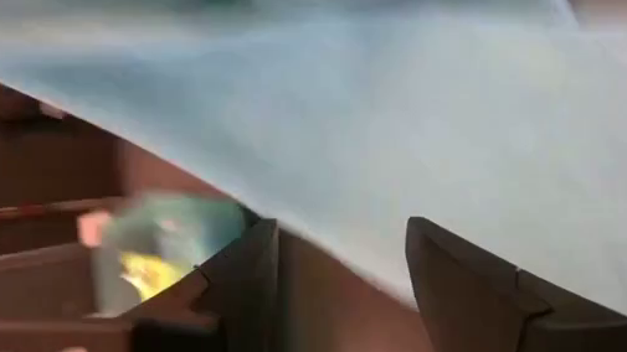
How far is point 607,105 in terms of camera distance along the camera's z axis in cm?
13.6

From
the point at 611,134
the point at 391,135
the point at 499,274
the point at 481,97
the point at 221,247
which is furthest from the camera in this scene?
the point at 221,247

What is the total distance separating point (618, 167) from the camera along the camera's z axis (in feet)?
0.44

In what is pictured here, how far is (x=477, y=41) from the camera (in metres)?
0.17

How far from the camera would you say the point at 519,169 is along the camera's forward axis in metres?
0.16

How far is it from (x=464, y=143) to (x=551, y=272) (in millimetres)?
60

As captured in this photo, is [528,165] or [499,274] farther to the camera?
[528,165]

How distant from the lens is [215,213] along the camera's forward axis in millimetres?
297

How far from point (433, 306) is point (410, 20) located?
146 mm

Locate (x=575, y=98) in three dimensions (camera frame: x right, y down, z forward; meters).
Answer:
(0.092, -0.027, 0.143)

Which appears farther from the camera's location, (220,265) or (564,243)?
(564,243)

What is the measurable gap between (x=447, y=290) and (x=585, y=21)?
0.381 ft

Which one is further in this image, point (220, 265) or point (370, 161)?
point (370, 161)

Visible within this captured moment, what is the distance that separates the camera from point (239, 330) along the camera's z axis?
2.62 inches

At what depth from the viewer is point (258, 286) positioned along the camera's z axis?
7.9 centimetres

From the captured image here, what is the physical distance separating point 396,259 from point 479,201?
2.06 inches

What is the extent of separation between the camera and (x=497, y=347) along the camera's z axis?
6.6cm

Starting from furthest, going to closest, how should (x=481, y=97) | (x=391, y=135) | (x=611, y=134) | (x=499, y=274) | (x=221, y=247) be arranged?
(x=221, y=247), (x=391, y=135), (x=481, y=97), (x=611, y=134), (x=499, y=274)

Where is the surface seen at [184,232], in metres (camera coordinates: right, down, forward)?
(-0.101, 0.044, 0.313)

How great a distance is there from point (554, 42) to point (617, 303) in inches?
3.64

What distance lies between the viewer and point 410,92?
193 millimetres

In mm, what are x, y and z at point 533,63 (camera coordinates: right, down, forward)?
(83, -42, 152)

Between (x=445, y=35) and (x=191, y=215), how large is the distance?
0.20m
